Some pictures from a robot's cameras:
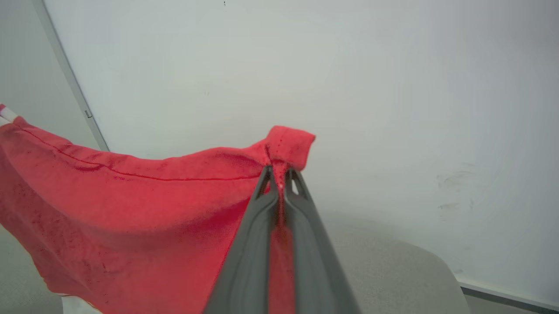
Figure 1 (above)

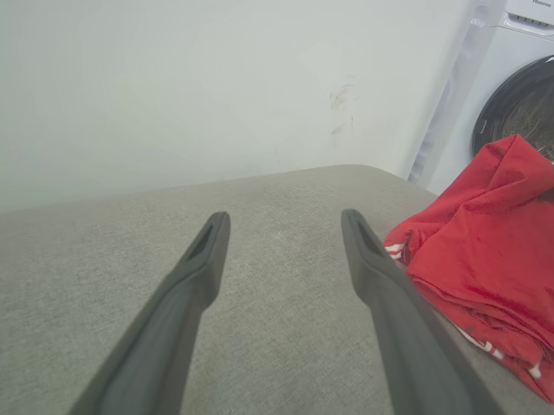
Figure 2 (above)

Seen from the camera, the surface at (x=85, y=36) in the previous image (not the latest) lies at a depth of 741 mm.
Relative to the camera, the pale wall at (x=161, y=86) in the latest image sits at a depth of 504 mm.
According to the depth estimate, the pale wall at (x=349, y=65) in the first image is 510 mm from the camera.
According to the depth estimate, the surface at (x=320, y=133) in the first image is 612 mm from the camera.
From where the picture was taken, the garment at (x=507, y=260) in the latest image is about 257 mm away.
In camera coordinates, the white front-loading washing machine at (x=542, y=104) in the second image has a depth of 852 mm.
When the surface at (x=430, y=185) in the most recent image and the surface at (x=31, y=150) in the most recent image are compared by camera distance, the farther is the surface at (x=430, y=185) in the most recent image.
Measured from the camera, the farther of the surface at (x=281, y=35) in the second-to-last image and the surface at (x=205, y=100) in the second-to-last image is the surface at (x=205, y=100) in the second-to-last image.
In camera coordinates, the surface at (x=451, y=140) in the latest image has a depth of 950 mm.
